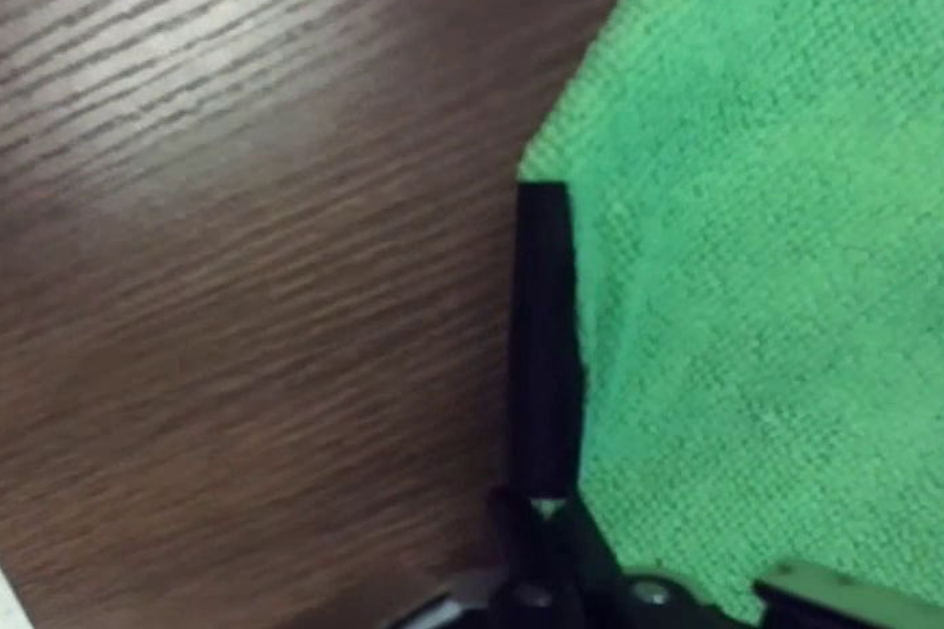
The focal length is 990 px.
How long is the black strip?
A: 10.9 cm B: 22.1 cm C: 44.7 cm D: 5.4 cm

D

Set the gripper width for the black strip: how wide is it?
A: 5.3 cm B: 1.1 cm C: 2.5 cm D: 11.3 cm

B

